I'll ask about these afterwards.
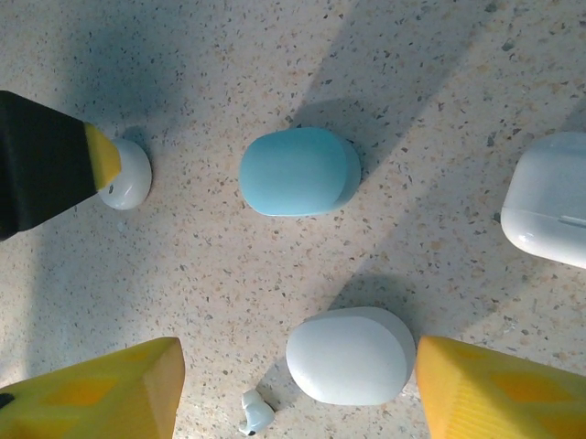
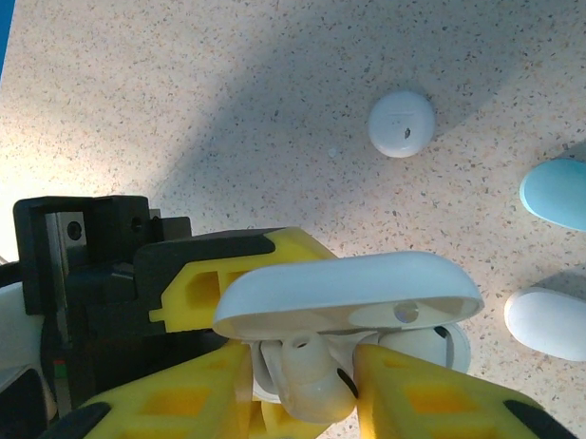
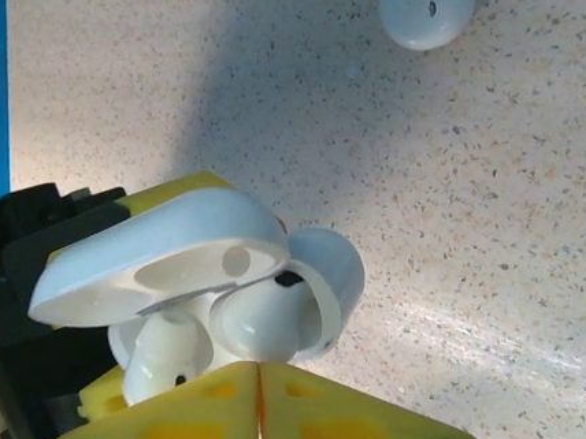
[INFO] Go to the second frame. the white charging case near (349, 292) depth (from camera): 7.6 centimetres
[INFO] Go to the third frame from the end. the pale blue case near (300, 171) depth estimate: 16.1 centimetres
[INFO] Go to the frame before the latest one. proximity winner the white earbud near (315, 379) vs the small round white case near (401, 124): the white earbud
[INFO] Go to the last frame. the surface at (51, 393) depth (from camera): 17.2 centimetres
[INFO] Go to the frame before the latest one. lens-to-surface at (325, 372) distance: 8.8 centimetres
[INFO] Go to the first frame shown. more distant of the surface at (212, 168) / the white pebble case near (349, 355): the surface at (212, 168)
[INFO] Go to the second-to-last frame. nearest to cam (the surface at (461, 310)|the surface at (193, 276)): the surface at (461, 310)
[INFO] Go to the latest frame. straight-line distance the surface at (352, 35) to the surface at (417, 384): 20.9 centimetres
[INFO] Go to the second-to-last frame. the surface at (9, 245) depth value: 49.1 centimetres
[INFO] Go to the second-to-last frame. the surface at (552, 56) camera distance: 25.2 centimetres
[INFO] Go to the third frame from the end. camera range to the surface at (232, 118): 21.2 centimetres
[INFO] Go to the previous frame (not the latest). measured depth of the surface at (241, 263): 10.6 centimetres
